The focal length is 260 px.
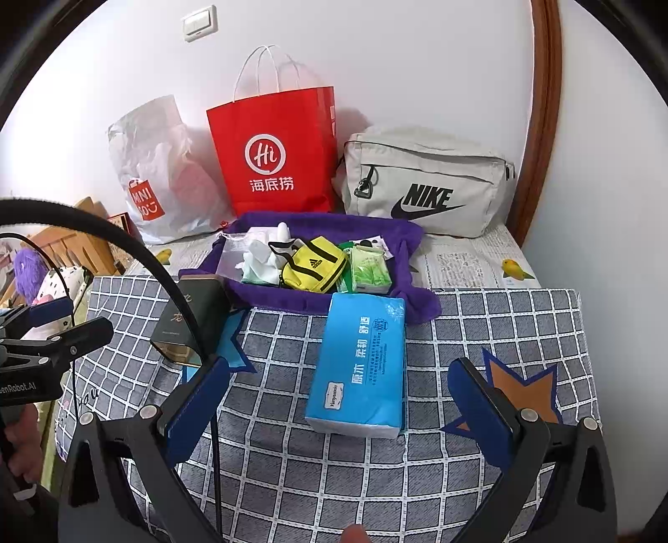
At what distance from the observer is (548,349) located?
0.277 m

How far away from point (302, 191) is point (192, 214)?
246 mm

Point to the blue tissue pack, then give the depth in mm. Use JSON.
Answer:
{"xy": [359, 368], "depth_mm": 237}

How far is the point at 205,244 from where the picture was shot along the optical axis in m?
0.508

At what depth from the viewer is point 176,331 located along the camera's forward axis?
0.270 m

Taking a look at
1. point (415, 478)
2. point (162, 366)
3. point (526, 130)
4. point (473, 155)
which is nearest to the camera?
point (415, 478)

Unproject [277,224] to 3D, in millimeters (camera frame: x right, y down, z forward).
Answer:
(-124, -120, 499)

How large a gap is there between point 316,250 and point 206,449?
0.322m

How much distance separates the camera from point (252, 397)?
0.896 ft

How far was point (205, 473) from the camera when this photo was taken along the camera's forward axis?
20.1 centimetres

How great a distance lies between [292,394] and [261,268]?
194mm

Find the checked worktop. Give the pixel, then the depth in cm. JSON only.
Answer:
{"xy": [501, 334], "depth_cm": 30.6}

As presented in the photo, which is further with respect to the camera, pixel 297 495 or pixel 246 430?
pixel 246 430

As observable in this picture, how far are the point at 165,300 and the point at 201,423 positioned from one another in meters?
0.404

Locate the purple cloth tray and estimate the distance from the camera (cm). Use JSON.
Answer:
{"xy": [418, 301], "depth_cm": 33.5}

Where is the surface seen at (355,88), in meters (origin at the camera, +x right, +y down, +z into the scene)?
(0.037, -0.425, 0.440)

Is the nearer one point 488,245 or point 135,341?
point 135,341

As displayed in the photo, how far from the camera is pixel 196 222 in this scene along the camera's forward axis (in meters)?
0.489

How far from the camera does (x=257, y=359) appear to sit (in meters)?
0.310

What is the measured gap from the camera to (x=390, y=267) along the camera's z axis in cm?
41.4
